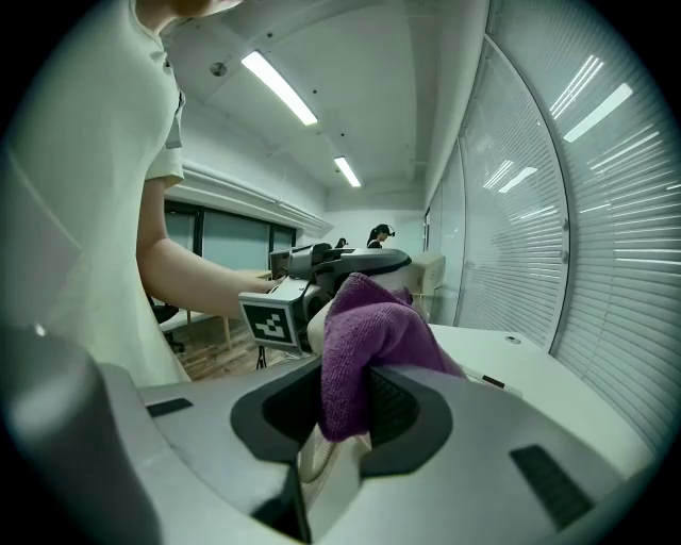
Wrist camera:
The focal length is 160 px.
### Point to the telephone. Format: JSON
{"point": null}

### Any idea how far the cloth at <372, 336> is from the spot at pixel <443, 159>? Give it in centimetres. Format: JSON
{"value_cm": 275}

### Range to the spot at pixel <434, 169>? Give it in centimetres. Format: JSON
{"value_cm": 242}

